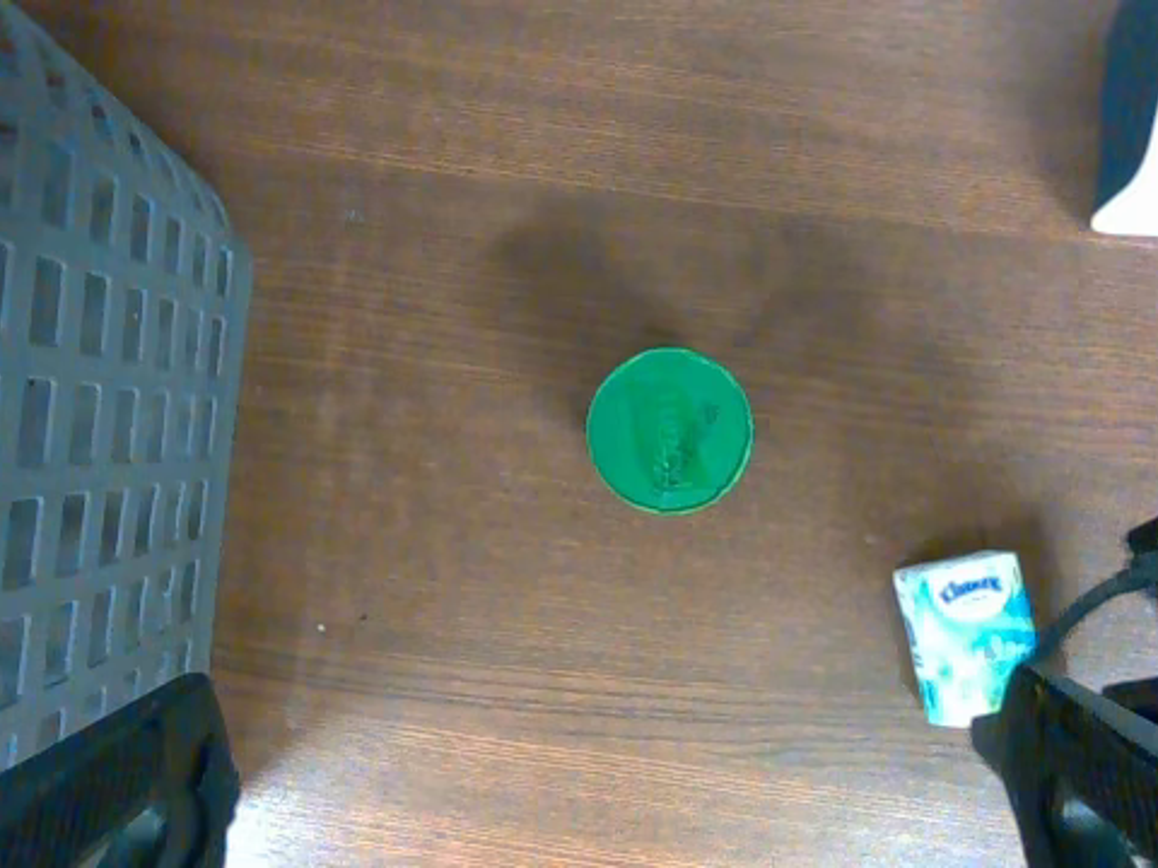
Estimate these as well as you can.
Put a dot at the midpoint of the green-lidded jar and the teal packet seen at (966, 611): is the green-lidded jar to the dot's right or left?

Left

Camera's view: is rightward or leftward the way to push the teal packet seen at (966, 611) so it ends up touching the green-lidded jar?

Leftward

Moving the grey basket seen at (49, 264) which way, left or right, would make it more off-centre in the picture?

Left

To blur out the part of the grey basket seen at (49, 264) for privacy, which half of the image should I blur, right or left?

Left

